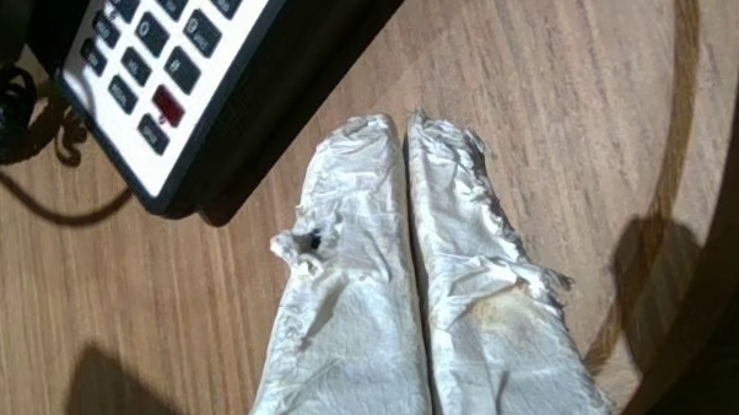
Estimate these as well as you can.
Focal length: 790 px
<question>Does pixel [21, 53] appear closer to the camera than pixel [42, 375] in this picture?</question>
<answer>yes</answer>
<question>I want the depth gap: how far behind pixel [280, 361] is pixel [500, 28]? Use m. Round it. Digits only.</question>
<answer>0.16</answer>
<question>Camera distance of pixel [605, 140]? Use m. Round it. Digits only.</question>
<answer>0.23</answer>
